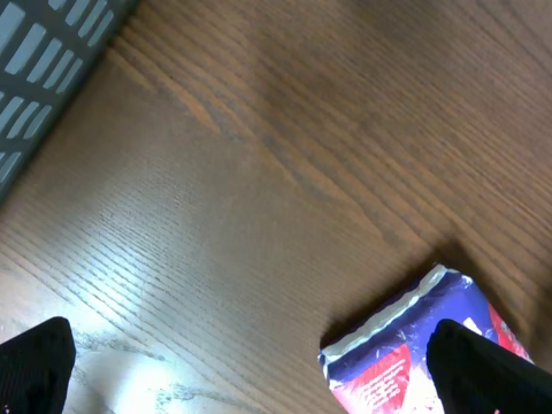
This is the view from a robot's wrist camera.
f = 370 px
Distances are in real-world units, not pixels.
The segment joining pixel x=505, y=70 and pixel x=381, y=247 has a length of eighteen centimetres.
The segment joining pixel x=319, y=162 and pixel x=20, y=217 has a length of twenty-four centimetres.
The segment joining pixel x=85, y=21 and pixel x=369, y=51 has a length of twenty-one centimetres.
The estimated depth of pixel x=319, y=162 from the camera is thirty-one centimetres.
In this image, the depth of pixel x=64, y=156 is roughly twenty-eight centimetres.
